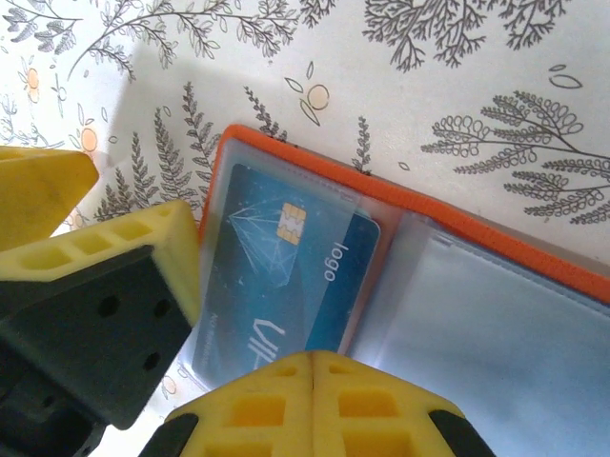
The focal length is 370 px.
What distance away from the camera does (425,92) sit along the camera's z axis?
9.6 cm

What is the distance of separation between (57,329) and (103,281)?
0.044 feet

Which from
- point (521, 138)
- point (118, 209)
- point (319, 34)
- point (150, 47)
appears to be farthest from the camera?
point (118, 209)

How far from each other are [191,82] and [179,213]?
0.051 meters

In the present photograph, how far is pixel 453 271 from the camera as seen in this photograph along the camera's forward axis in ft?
0.323

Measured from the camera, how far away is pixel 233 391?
0.071m

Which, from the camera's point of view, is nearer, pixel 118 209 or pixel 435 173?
pixel 435 173

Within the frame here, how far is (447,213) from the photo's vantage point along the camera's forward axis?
3.78 inches

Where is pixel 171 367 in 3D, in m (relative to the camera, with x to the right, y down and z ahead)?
(-0.063, 0.064, 0.169)

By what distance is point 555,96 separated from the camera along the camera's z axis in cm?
8.2

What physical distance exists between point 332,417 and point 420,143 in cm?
7.0

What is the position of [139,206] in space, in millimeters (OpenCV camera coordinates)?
(-74, -10, 164)

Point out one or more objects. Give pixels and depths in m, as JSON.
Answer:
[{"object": "card holder", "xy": [496, 238], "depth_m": 0.091}]

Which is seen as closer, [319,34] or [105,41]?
[319,34]

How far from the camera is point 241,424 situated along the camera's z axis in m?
0.072

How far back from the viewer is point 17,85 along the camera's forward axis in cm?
20.5

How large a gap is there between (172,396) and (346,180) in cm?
13.5

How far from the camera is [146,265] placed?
0.097 meters
